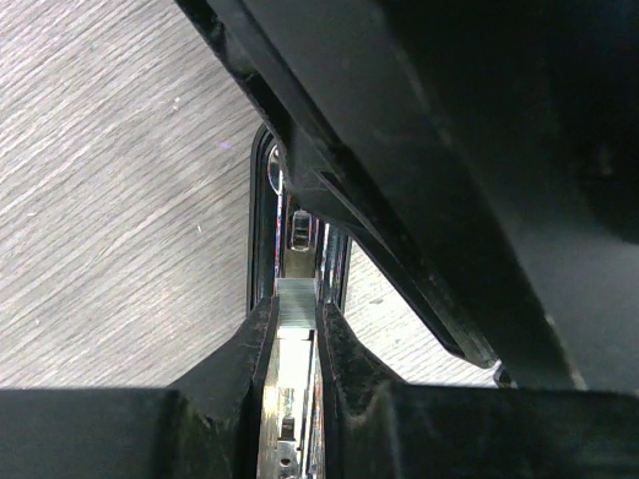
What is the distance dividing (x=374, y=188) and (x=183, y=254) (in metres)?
0.150

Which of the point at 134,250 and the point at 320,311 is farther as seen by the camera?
the point at 134,250

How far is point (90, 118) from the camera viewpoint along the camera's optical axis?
7.01 inches

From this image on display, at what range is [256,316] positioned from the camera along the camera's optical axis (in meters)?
0.124

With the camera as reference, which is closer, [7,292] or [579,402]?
[579,402]

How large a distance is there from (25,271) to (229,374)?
14.7 centimetres

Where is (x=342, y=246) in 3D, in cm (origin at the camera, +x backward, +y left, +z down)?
(-18.9, -0.9, 0.3)

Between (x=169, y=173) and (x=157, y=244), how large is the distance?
0.095 ft

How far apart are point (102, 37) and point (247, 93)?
5.06 inches

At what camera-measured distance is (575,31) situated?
0.031 meters

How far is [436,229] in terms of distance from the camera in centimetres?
4.0

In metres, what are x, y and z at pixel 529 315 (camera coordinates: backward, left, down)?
(-0.042, -0.018, 0.007)

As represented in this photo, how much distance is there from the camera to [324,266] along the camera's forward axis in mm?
155

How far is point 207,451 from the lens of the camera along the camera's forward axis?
47 mm

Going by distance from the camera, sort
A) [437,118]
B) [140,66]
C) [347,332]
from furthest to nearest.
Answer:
[140,66] → [347,332] → [437,118]

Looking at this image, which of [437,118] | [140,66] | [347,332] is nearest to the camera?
[437,118]

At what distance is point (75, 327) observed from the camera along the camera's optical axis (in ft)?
0.643

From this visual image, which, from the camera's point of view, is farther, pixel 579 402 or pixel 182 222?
pixel 182 222

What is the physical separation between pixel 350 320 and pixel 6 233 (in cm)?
14.3

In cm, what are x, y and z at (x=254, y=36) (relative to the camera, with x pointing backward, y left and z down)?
(-4.3, 0.6, -1.8)

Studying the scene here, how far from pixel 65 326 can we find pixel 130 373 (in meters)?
0.033

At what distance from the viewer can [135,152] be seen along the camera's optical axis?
0.182 meters

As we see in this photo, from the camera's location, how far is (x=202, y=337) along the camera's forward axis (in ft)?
0.658
